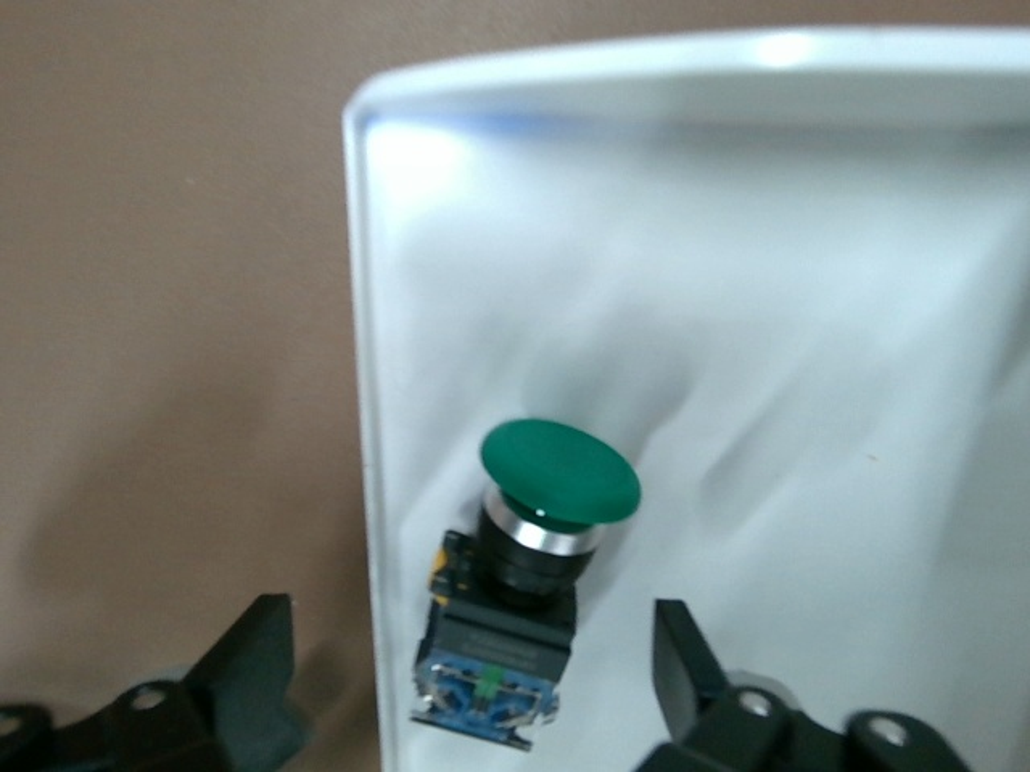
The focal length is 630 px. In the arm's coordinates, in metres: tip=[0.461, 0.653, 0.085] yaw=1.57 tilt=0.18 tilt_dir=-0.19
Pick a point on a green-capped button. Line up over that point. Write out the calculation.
Green-capped button: pixel (538, 554)
Where the gripper would land: (486, 550)
Offset right in the picture ≈ 0.017 m
Offset up in the picture ≈ 0.003 m
Picture right, in the arm's axes = (cos(yaw), sin(yaw)) = (cos(1.57), sin(1.57)) = (0.001, 1.000)
Picture up, in the arm's axes = (-sin(yaw), cos(yaw)) = (-1.000, 0.001)
Move = offset right × picture right + offset up × picture up = 0.017 × (0.001, 1.000) + 0.003 × (-1.000, 0.001) = (-0.003, 0.017) m
New position = tip + move = (0.461, 0.653) + (-0.003, 0.017) = (0.458, 0.670) m
Length of the move = √((-0.003)² + 0.017²) = 0.017 m
Lined up before moving (within 0.02 m)? 0.017 < 0.02, so yes
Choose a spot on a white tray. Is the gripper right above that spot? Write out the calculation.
White tray: pixel (771, 291)
Where the gripper would land: (486, 550)
Offset right in the picture ≈ 0.096 m
Offset up in the picture ≈ 0.075 m
Picture right, in the arm's axes = (cos(yaw), sin(yaw)) = (cos(1.57), sin(1.57)) = (0.001, 1.000)
Picture up, in the arm's axes = (-sin(yaw), cos(yaw)) = (-1.000, 0.001)
Move = offset right × picture right + offset up × picture up = 0.096 × (0.001, 1.000) + 0.075 × (-1.000, 0.001) = (-0.075, 0.096) m
New position = tip + move = (0.461, 0.653) + (-0.075, 0.096) = (0.386, 0.749) m
Length of the move = √((-0.075)² + 0.096²) = 0.122 m
Lined up (within 0.02 m)? 0.122 ≥ 0.02, so no
